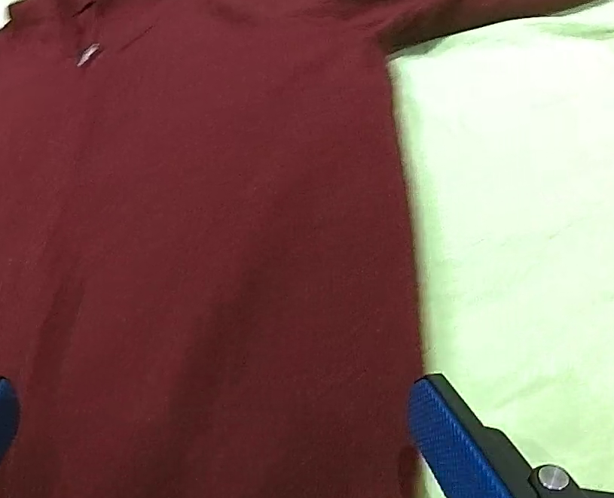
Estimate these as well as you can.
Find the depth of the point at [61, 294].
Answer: Around 22.0 cm
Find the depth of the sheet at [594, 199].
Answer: Around 16.8 cm
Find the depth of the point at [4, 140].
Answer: Around 31.1 cm
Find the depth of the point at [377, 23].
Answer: Around 27.3 cm
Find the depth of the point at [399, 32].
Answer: Around 25.8 cm
